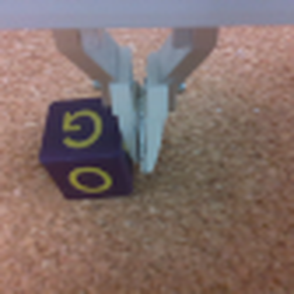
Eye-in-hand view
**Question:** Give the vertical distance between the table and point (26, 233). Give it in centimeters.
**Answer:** About 0.0cm.

